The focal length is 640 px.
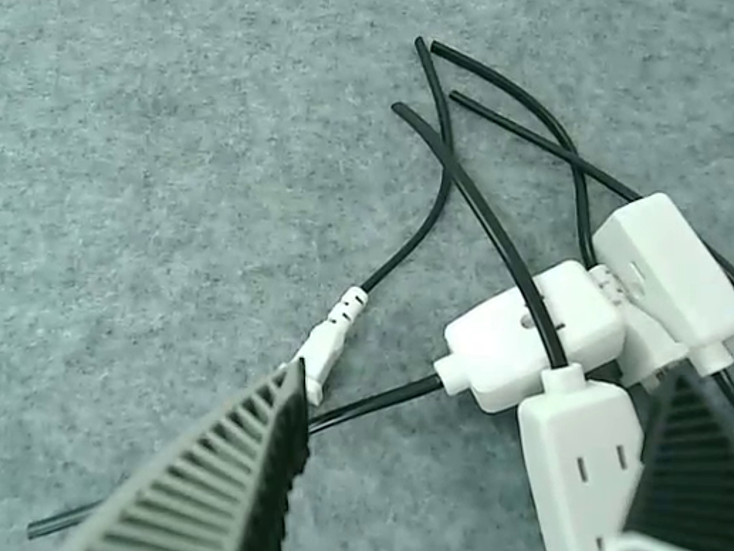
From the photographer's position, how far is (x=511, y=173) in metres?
0.214

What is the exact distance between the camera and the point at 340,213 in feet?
0.698

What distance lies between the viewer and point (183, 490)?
0.293 ft

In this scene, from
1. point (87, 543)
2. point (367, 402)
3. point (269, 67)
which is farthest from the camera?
point (269, 67)

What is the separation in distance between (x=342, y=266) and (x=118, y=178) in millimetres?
85

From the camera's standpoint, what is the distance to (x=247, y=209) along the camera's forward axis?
8.47 inches

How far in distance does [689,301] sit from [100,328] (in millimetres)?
176

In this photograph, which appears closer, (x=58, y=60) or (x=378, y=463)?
(x=378, y=463)

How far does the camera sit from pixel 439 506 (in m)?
0.187

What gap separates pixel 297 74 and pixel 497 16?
0.250 ft

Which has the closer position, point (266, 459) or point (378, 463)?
point (266, 459)

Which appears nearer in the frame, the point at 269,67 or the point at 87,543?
the point at 87,543

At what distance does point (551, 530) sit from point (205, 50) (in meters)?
0.195

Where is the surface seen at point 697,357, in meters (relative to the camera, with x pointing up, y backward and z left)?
(-0.022, -0.173, -0.089)

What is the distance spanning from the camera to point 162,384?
20.1 centimetres

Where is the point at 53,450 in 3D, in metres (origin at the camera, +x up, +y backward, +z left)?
(-0.053, -0.197, 0.095)

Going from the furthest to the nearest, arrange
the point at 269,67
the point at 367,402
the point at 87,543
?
the point at 269,67 → the point at 367,402 → the point at 87,543

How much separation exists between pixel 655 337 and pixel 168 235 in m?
0.154

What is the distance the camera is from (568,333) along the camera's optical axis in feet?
0.573

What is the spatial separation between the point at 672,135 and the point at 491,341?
102 mm

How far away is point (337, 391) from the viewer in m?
0.197

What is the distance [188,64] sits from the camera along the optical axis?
23.3 cm

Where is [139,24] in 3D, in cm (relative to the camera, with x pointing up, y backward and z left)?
(9.3, -23.9, 8.5)
